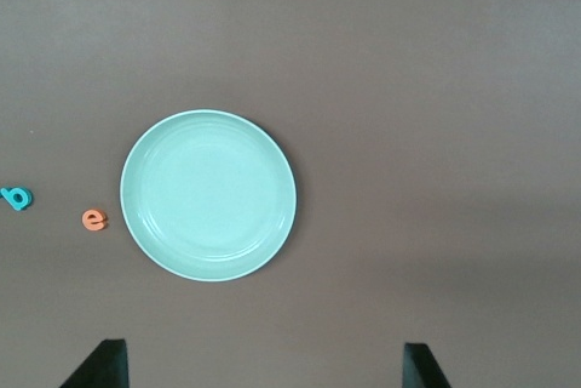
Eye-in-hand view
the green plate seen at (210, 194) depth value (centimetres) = 54
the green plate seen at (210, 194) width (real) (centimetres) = 20
